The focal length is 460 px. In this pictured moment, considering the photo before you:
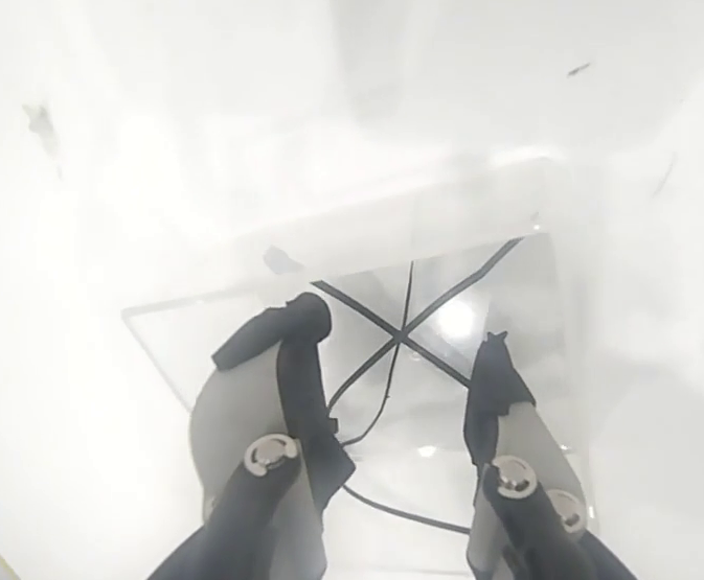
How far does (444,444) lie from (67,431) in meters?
0.183

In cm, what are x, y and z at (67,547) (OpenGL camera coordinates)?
(-18.2, -16.9, -29.7)

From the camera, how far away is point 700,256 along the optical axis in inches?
4.02

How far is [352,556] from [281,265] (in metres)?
0.147

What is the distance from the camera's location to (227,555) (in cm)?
7.0

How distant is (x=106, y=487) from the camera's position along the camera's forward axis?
0.798 feet

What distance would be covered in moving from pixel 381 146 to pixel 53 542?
13.20 inches

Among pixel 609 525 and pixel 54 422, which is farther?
pixel 54 422

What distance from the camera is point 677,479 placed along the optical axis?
5.02 inches

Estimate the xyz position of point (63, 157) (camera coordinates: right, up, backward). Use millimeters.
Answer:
(-83, 36, -154)

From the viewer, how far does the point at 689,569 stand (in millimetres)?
140

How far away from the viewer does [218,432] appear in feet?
0.325

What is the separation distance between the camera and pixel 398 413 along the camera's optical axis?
0.507ft

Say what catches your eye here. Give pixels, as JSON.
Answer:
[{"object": "clear plastic box", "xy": [567, 340]}]

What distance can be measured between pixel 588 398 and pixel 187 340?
13.6 centimetres

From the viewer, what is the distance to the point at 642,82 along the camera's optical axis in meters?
0.095

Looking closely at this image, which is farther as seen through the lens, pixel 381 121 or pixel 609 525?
pixel 609 525

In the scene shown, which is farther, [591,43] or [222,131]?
[222,131]
